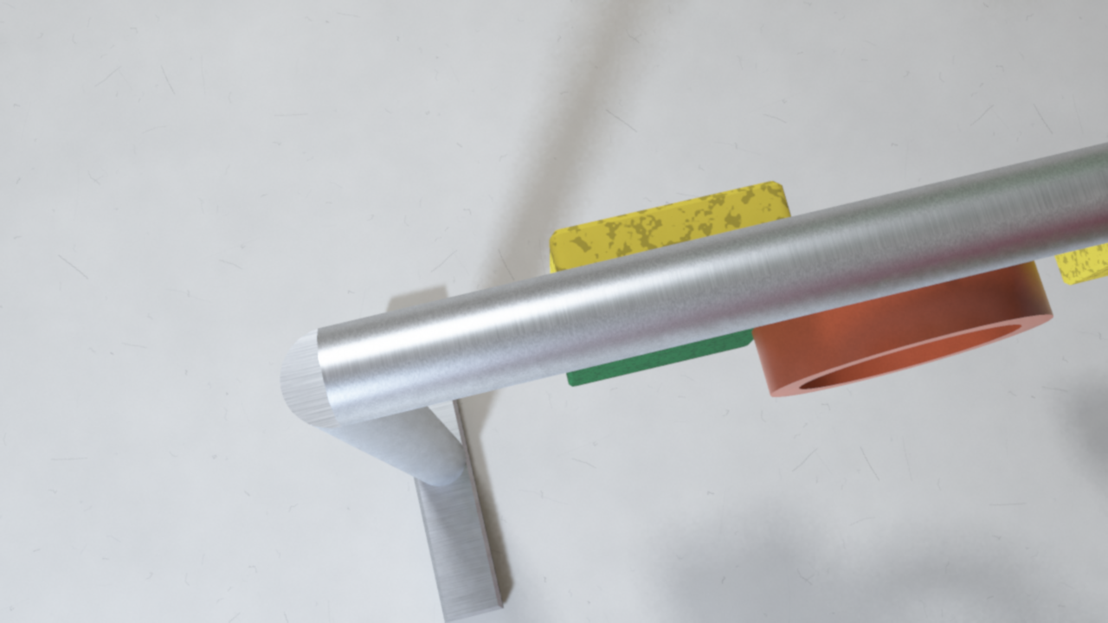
I wonder if the spot at [670, 250] is further away from the camera than the spot at [596, 468]. Yes or no?
Answer:
no
Which is nearer in depth, the spot at [1015, 199] or the spot at [867, 95]?
Answer:
the spot at [1015, 199]
How much more distant than the spot at [659, 227] is the spot at [1069, 269]? Measure in inches. Round it. Say it as you would aloud.
Answer:
six inches
What is the distance between the camera and the spot at [969, 323]? Measure in inches. Round it. Say it as you would aloud.
Answer:
thirteen inches
Estimate the real-world distance between the spot at [596, 468] and the spot at [670, 250]. Measure in inches. Round it. Say it as you would aloud.
Answer:
twelve inches
